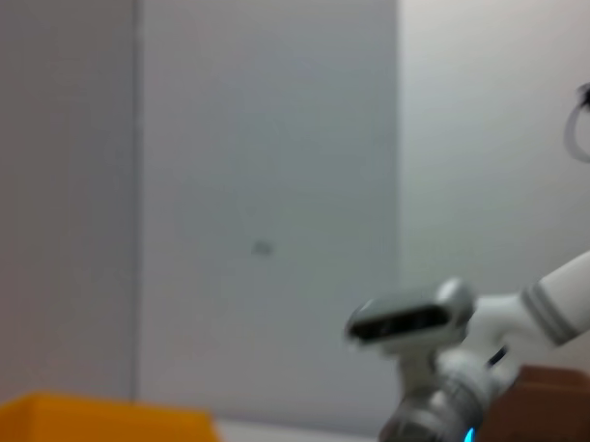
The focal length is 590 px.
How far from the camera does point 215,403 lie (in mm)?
899

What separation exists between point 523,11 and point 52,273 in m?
1.043

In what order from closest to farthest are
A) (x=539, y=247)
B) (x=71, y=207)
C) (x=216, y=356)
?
1. (x=71, y=207)
2. (x=216, y=356)
3. (x=539, y=247)

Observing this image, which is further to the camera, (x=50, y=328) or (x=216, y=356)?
(x=216, y=356)

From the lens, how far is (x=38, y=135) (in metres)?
0.692

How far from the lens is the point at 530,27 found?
122.3 centimetres

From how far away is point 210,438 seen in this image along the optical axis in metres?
0.527

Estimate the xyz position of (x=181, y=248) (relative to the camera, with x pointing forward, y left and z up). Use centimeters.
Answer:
(90.8, 17.6, -4.3)

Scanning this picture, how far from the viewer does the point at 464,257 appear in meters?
1.241

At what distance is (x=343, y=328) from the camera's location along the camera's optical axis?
2.829 ft

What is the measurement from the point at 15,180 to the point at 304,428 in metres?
0.523

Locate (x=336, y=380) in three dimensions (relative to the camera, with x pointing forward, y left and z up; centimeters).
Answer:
(86.4, -6.1, -23.5)

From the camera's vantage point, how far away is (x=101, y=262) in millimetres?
833

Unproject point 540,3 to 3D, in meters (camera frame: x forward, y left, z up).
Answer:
(1.222, -0.502, 0.447)

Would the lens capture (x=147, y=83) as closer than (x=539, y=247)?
Yes

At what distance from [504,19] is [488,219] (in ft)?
1.360

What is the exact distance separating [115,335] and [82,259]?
0.500 feet

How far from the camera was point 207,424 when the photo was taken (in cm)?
53.5

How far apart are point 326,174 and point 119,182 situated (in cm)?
31.2

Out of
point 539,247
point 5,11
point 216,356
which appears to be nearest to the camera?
point 5,11

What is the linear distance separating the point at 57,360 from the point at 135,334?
198 mm

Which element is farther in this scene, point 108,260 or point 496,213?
point 496,213

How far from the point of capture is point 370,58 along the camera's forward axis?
86.3cm
